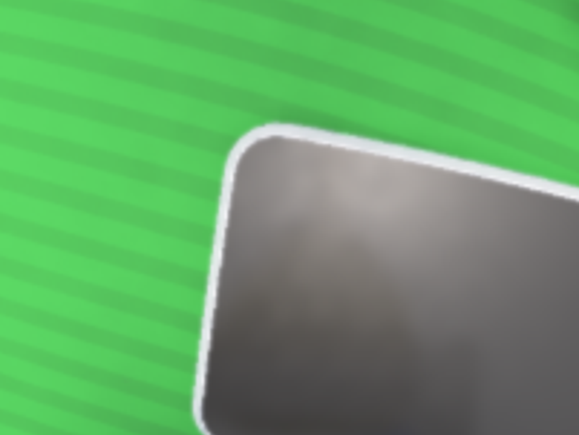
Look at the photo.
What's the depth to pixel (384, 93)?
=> 13 cm
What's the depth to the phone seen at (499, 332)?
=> 13 cm
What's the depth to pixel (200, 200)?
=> 14 cm
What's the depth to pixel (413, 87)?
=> 13 cm
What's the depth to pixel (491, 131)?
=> 13 cm
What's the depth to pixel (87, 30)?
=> 13 cm
